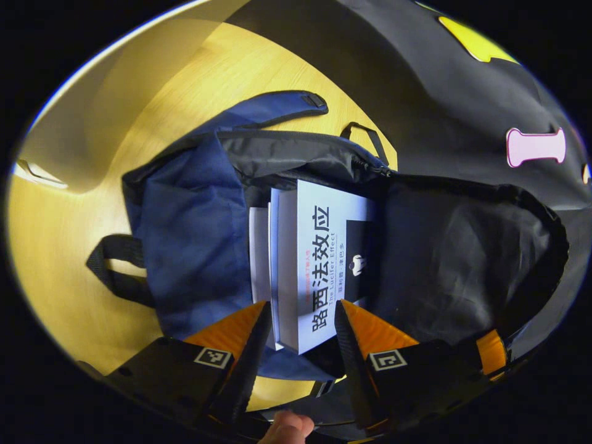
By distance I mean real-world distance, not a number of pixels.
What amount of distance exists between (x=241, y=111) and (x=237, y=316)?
8.87 inches

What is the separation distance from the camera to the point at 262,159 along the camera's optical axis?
0.161 metres

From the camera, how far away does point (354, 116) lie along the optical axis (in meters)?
0.352

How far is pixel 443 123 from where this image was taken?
0.998 feet

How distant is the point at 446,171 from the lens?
501mm

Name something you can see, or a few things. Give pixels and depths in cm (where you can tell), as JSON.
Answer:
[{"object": "schoolbag", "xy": [193, 228], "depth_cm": 14.5}, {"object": "bench", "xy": [70, 277]}]

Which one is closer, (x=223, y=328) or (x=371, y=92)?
(x=223, y=328)

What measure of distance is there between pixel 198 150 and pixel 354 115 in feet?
1.176

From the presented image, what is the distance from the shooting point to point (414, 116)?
0.328m

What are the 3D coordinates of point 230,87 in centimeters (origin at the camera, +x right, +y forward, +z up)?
(-8.7, 18.2, 19.4)

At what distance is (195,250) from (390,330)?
0.508ft

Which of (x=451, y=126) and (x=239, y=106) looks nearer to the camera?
(x=239, y=106)

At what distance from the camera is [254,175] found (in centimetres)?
17.2

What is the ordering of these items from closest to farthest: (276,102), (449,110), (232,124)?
(232,124), (276,102), (449,110)

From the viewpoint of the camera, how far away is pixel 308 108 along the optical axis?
251mm

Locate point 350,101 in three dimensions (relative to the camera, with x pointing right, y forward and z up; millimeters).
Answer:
(115, 344, 305)

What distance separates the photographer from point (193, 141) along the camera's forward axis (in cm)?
13.0

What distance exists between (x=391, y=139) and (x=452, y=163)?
227 millimetres
